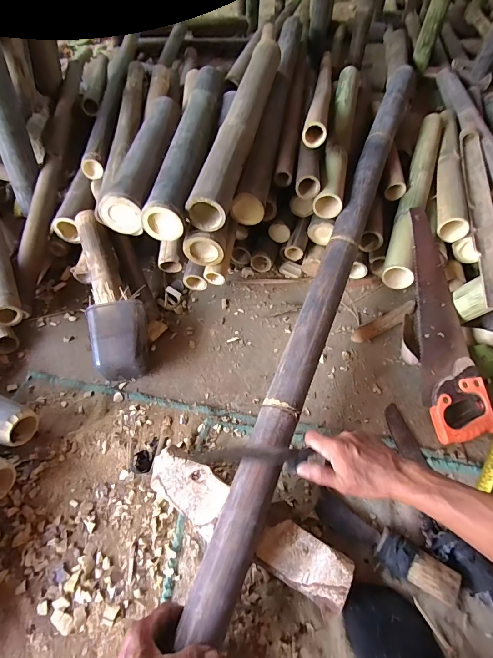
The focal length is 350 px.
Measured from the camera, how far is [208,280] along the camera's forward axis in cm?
74.4

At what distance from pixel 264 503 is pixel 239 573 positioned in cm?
8.8

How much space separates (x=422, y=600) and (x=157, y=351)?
2.011 feet

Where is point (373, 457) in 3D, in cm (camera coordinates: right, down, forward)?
(17.3, 17.5, 47.7)

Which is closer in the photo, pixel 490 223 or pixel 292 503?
pixel 292 503

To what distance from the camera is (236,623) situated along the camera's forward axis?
1.604 ft

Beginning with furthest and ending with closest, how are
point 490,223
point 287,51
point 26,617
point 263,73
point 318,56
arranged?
1. point 318,56
2. point 287,51
3. point 263,73
4. point 490,223
5. point 26,617

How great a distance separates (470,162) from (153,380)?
984 millimetres

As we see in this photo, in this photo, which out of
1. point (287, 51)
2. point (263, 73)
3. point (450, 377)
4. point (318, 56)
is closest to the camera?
point (450, 377)

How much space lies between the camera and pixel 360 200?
774 millimetres

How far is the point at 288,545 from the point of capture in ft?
1.660

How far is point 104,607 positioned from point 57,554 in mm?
106

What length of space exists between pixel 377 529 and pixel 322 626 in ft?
0.509

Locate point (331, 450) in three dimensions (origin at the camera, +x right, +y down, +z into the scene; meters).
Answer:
(0.120, 0.171, 0.494)

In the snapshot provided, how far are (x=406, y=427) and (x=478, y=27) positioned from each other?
6.956 ft

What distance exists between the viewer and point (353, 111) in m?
0.972

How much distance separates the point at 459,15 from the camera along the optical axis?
175.2 centimetres

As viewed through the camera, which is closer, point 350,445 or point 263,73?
point 350,445

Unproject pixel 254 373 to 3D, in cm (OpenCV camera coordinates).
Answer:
(1.7, 9.3, 72.5)

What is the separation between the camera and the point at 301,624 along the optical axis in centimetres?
49.3

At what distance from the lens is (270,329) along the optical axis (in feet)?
2.583

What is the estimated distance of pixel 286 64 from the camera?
101.0 centimetres

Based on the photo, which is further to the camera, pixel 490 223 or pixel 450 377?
pixel 490 223
